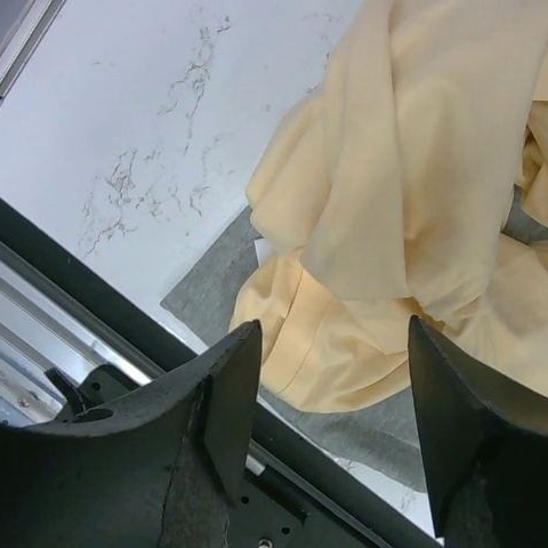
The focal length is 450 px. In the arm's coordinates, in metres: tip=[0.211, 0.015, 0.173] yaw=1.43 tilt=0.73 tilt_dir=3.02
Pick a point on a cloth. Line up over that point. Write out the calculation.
Cloth: pixel (380, 191)
Where the gripper would land: (337, 294)
Gap right in the image: about 0.019 m
Gap up in the image: about 0.047 m
Image right, in the arm's axes = (cos(yaw), sin(yaw)) = (cos(1.43), sin(1.43)) = (0.140, 0.990)
Image up, in the arm's axes = (-sin(yaw), cos(yaw)) = (-0.990, 0.140)
Move = gap right * image right + gap up * image up = 0.019 * (0.140, 0.990) + 0.047 * (-0.990, 0.140) = (-0.044, 0.025) m
Target = tip + move = (0.211, 0.015) + (-0.044, 0.025) = (0.167, 0.040) m
Length of the move = sqrt((-0.044)^2 + 0.025^2) = 0.051 m
Lined up already (within 0.02 m)? 0.051 >= 0.02, so no
